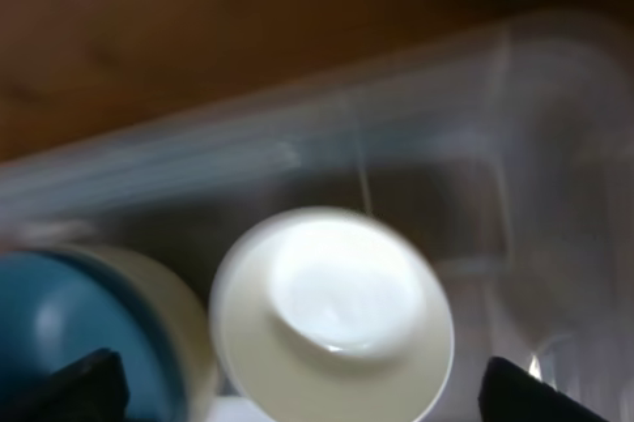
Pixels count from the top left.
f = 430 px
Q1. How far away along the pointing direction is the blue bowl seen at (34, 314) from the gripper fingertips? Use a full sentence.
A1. In the gripper's forward direction, the gap from the tips to the blue bowl seen at (34, 314) measures 6.5 inches.

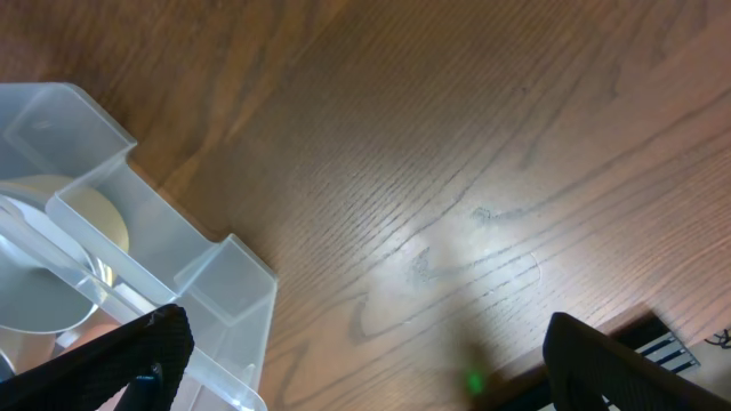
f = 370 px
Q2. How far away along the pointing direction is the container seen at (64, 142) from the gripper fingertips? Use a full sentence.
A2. In the gripper's forward direction, the gap from the tips to the container seen at (64, 142) measures 8.2 inches.

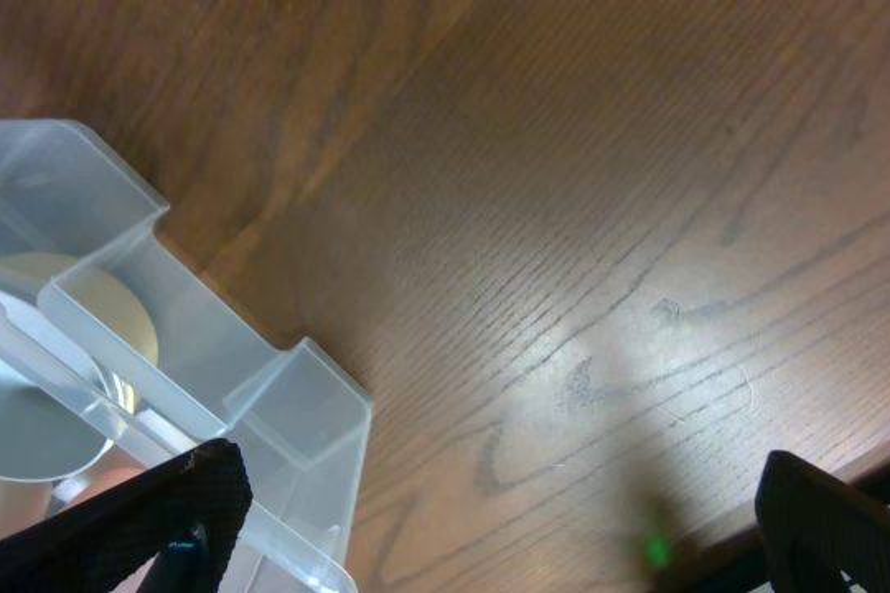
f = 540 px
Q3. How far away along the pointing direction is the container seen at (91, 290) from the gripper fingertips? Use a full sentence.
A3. In the gripper's forward direction, the gap from the tips to the container seen at (91, 290) measures 7.3 inches.

